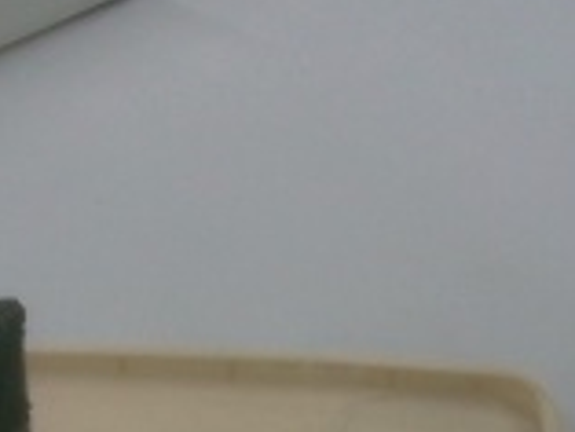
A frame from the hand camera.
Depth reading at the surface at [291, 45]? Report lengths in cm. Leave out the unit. 36.4
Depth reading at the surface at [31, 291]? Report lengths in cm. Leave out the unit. 25.1
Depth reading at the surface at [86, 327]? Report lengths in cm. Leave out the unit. 23.8
